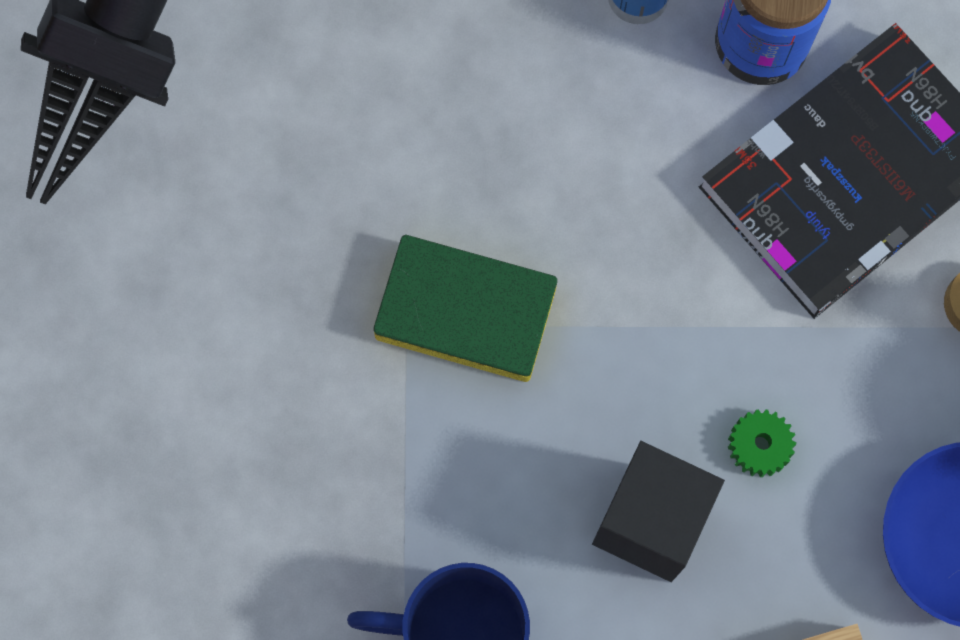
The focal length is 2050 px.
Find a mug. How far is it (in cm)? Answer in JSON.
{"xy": [455, 608], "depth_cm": 135.0}
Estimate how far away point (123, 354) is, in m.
1.393
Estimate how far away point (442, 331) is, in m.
1.372
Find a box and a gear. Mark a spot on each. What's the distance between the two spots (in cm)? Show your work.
Box: at (658, 512), depth ≈ 127.8 cm
Gear: at (756, 455), depth ≈ 136.4 cm
Gap in the image plane ≈ 7.9 cm
Depth gap = 136.4 - 127.8 = 8.6 cm
Straight-line distance = sqrt(gap in the image plane^2 + depth gap^2) = sqrt(7.9^2 + 8.6^2) = 11.7 cm
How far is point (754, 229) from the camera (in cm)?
139.2
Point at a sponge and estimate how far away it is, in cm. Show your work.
Position in the image: (465, 308)
Edge pixels: (386, 285), (543, 329)
Size in pixels = sqrt((543 - 386)^2 + (329 - 285)^2) = 163 px
True size ≈ 11.0 cm
Depth = focal length * true size / size in pixels = 2050 * 11.0 / 163 = 138.3 cm
